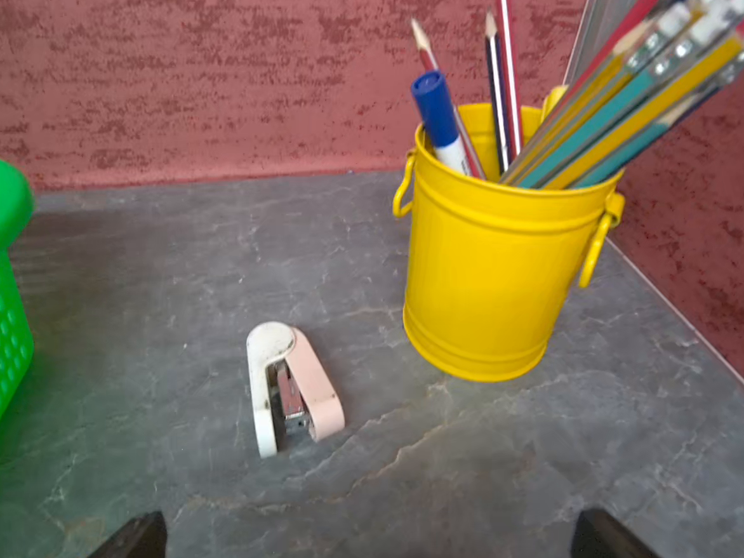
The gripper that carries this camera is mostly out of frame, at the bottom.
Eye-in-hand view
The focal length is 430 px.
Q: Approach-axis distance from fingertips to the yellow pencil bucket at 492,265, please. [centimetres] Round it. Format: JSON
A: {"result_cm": 12}
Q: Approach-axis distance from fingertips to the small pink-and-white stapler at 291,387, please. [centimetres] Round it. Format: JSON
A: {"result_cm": 11}
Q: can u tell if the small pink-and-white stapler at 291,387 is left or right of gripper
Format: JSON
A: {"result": "left"}
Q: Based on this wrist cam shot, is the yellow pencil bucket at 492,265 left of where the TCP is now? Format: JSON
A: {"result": false}
